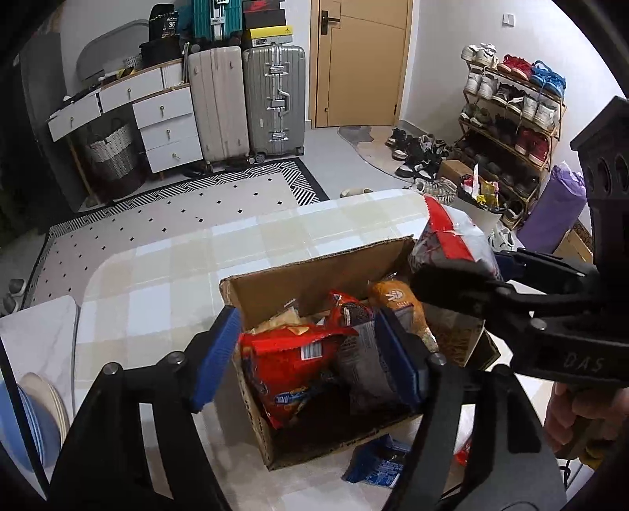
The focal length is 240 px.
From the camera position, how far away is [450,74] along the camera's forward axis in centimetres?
177.7

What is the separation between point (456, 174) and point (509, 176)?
1.542 ft

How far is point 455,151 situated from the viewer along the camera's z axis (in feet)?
5.82

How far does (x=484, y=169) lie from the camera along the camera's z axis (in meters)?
1.47

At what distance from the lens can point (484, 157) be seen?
1.46 m

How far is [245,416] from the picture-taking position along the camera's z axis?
0.729 ft

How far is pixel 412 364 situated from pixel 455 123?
9.241ft

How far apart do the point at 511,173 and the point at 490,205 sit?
0.81 meters

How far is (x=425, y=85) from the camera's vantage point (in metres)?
2.21

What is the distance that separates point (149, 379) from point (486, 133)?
2188mm

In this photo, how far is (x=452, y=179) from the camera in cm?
152.5

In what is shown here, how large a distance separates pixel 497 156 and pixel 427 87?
144.5 centimetres

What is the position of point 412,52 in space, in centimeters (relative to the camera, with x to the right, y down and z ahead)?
(131.2, -251.9, 213.2)

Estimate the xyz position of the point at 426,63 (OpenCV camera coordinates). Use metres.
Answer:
(1.421, -2.258, 2.039)

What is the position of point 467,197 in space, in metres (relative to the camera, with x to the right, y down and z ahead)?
(0.810, -0.265, 1.038)

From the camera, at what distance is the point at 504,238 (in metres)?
1.16

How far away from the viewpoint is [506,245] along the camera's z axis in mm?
1146
